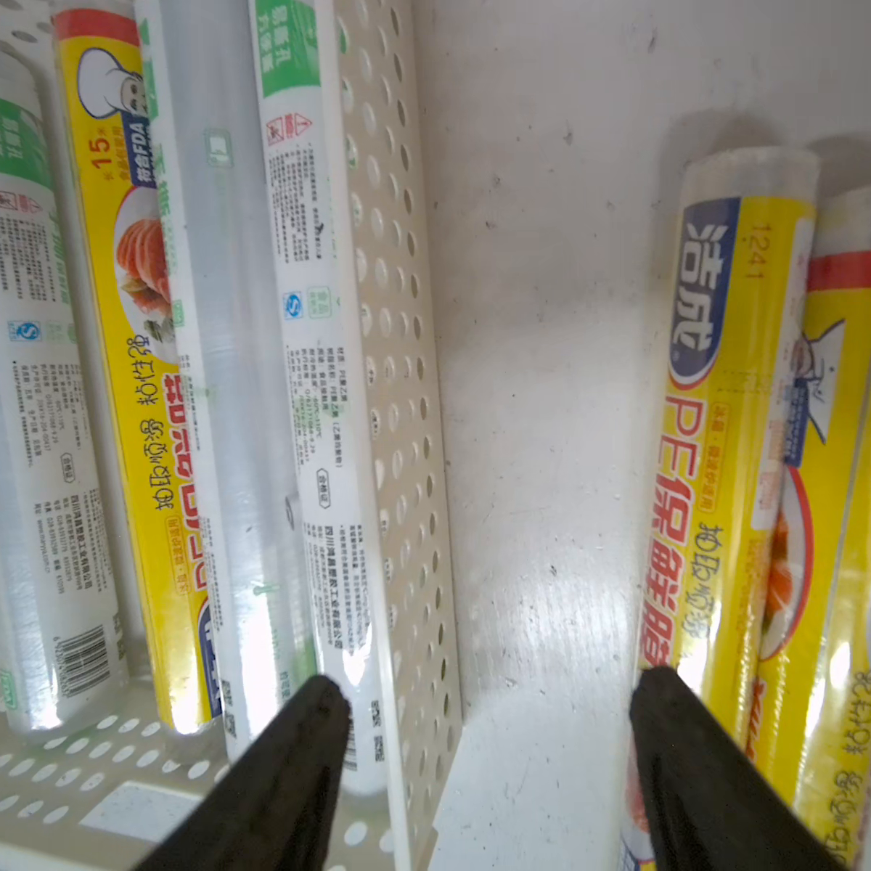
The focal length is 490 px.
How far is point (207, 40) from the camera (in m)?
0.176
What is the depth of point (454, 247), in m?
0.203
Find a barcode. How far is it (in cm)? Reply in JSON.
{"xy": [85, 666], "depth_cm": 25.2}
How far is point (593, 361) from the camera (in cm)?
19.6
